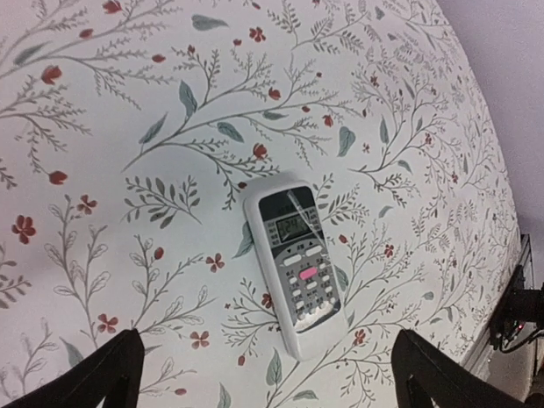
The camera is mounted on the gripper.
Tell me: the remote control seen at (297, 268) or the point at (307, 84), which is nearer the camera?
remote control seen at (297, 268)
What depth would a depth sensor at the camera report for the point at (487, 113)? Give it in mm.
473
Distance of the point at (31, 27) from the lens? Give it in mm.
144
